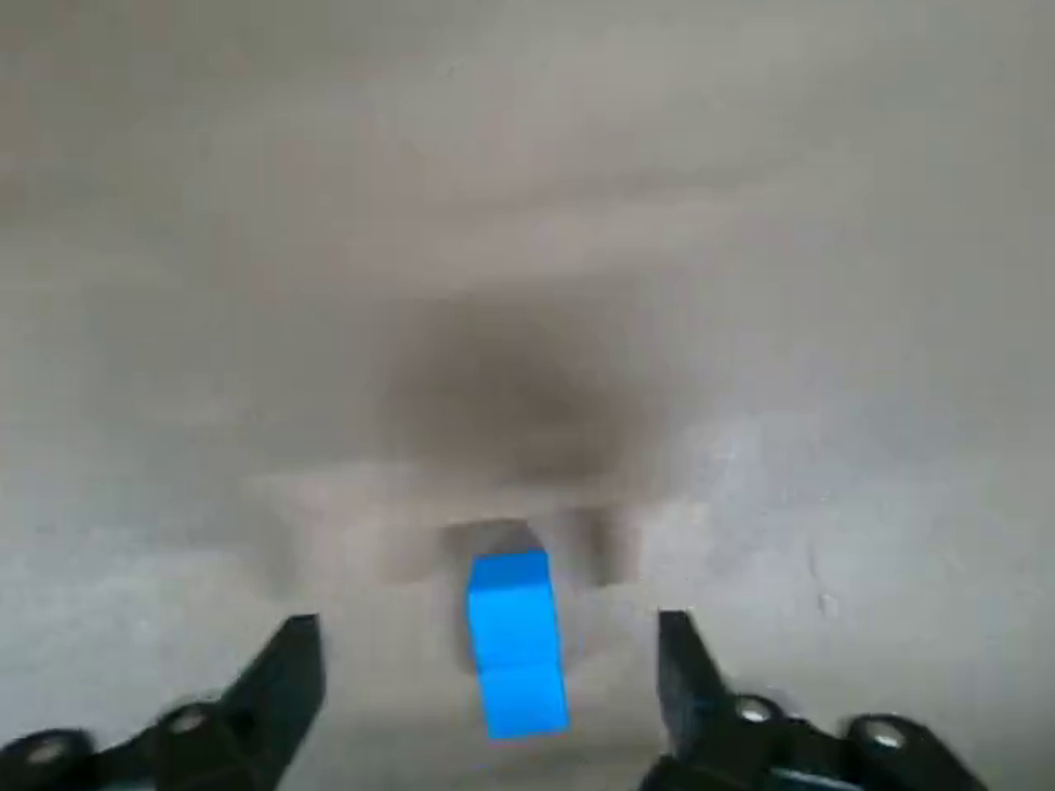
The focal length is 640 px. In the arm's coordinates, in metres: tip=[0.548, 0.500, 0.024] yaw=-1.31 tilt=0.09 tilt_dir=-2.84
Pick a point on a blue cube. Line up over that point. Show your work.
Blue cube: pixel (515, 651)
Going straight down, the gripper lands at: (494, 621)
Gap right in the picture ≈ 0.005 m
Gap up in the picture ≈ 0.000 m
Picture right, in the arm's axes = (cos(yaw), sin(yaw)) = (cos(-1.31), sin(-1.31)) = (0.258, -0.966)
Picture up, in the arm's axes = (-sin(yaw), cos(yaw)) = (0.966, 0.258)
Move = gap right × picture right + gap up × picture up = 0.005 × (0.258, -0.966) + 0.000 × (0.966, 0.258) = (0.001, -0.005) m
Goal = tip + move = (0.548, 0.500) + (0.001, -0.005) = (0.549, 0.495) m
Distance to move = √(0.001² + (-0.005)²) = 0.005 m
Lined up already (within 0.02 m)? 0.005 < 0.02, so yes
